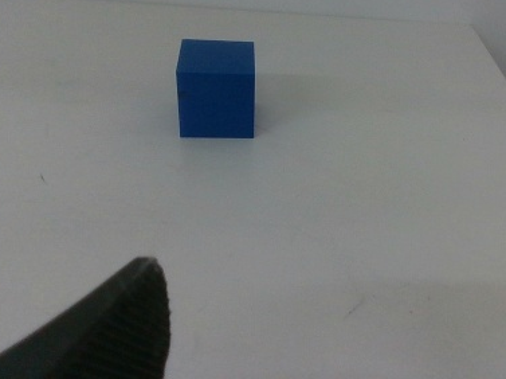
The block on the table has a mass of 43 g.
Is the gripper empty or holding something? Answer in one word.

Empty

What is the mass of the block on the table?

43 g

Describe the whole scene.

A single blue cube sits on a plain, pale tabletop with a few small dark marks on it. A dark, ridged gripper finger reaches in from the lower left corner. The rest of the surface is bare.

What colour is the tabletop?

White or pale grey

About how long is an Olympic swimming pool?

An Olympic swimming pool is about 50 metres long.

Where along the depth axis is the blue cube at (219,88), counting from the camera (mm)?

409 millimeters.

